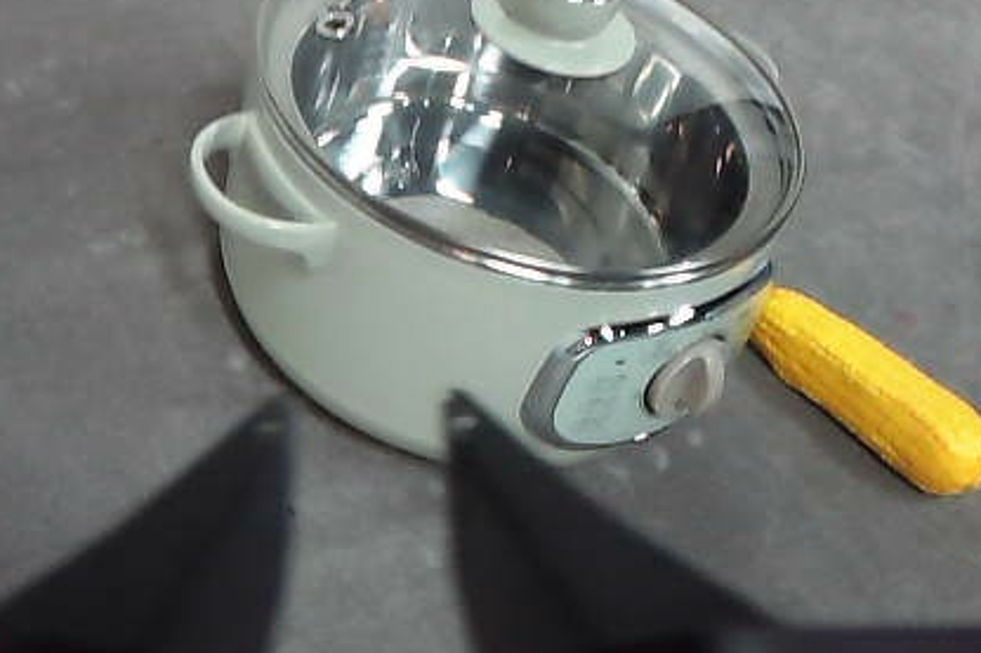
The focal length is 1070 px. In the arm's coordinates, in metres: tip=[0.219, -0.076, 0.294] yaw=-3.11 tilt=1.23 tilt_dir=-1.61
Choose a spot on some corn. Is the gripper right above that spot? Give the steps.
Corn: at (925, 432)
Where the gripper would land: below the image
Error right in the image ≈ 0.300 m
Error up in the image ≈ 0.223 m
Image right, in the arm's axes = (cos(yaw), sin(yaw)) = (cos(-3.11), sin(-3.11)) = (-1.000, -0.032)
Image up, in the arm's axes = (-sin(yaw), cos(yaw)) = (0.032, -1.000)
Move = error right · image right + error up · image up = 0.300 · (-1.000, -0.032) + 0.223 · (0.032, -1.000) = (-0.293, -0.233) m
Goal = tip + move = (0.219, -0.076) + (-0.293, -0.233) = (-0.074, -0.309) m
Distance to move = √((-0.293)² + (-0.233)²) = 0.374 m
Lined up (within 0.02 m)? 0.374 ≥ 0.02, so no
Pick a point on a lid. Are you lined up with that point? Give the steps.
Lid: at (449, 104)
Where the gripper would land: below the image
Error right in the image ≈ 0.079 m
Error up in the image ≈ 0.375 m
Image right, in the arm's axes = (cos(yaw), sin(yaw)) = (cos(-3.11), sin(-3.11)) = (-1.000, -0.032)
Image up, in the arm's axes = (-sin(yaw), cos(yaw)) = (0.032, -1.000)
Move = error right · image right + error up · image up = 0.079 · (-1.000, -0.032) + 0.375 · (0.032, -1.000) = (-0.067, -0.378) m
Goal = tip + move = (0.219, -0.076) + (-0.067, -0.378) = (0.152, -0.454) m
Distance to move = √((-0.067)² + (-0.378)²) = 0.384 m
Lined up (within 0.02 m)? 0.384 ≥ 0.02, so no
